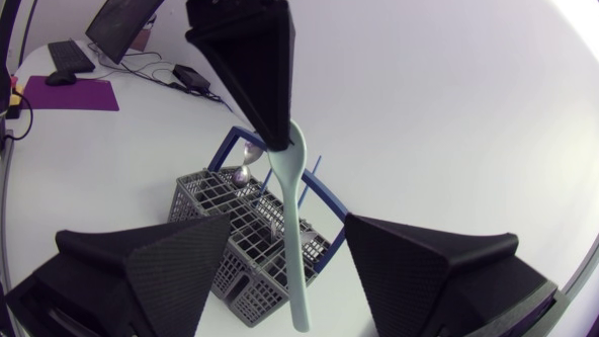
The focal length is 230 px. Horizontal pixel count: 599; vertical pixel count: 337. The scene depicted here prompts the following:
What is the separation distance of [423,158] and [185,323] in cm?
74.4

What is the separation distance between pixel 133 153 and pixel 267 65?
489mm

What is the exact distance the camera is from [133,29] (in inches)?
22.81

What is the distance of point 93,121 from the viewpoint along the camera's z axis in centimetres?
39.9

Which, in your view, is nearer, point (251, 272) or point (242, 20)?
point (242, 20)

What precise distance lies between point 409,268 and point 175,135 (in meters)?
0.674

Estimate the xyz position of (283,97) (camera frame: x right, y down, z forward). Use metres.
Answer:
(-0.007, -0.033, 0.104)

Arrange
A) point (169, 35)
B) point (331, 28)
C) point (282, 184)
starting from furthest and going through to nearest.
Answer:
1. point (169, 35)
2. point (331, 28)
3. point (282, 184)

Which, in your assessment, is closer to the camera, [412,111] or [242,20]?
[242,20]

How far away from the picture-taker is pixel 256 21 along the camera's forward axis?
0.260 ft

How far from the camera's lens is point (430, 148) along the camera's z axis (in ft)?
2.121

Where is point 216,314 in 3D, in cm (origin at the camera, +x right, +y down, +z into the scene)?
(-11.6, 21.0, 26.5)

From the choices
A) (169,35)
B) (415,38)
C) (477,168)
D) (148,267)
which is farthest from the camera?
(169,35)

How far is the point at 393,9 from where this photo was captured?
0.639 m

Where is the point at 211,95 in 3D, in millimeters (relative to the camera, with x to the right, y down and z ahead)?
(-422, -351, 1017)

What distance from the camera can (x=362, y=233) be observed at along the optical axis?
0.090 metres

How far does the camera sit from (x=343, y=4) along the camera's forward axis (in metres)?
0.726

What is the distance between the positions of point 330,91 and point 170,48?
4.362 feet

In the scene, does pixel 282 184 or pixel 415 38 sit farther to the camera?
pixel 415 38

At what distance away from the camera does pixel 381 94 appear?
0.708 metres

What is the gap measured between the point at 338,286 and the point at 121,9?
1338 mm

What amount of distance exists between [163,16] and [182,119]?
1.585 m

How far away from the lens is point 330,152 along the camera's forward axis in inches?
31.99
